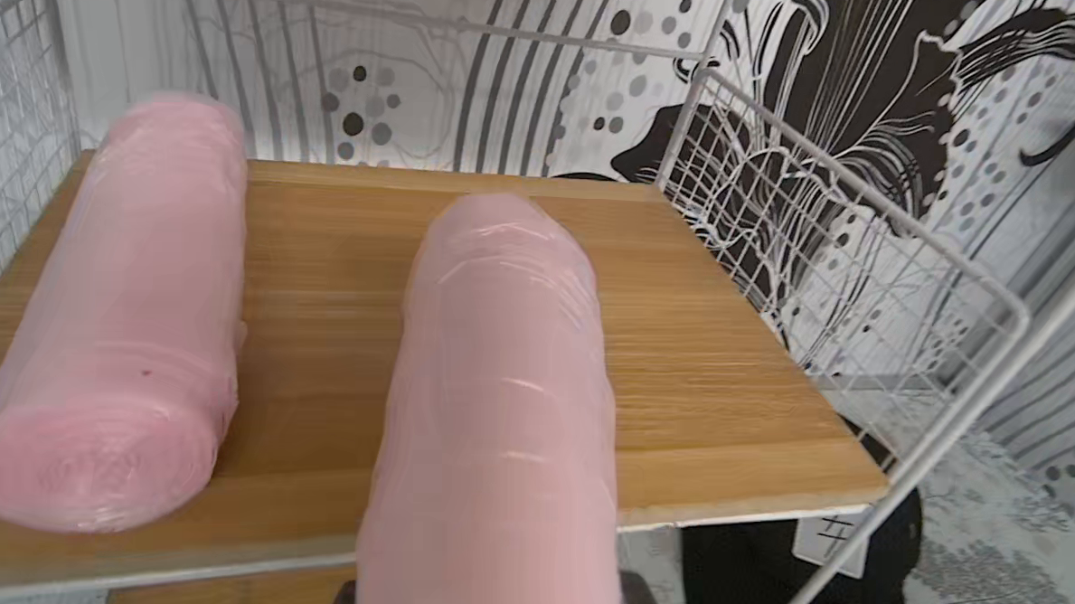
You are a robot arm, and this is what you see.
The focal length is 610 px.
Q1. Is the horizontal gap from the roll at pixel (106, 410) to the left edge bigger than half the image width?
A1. No.

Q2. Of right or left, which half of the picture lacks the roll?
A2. Right.

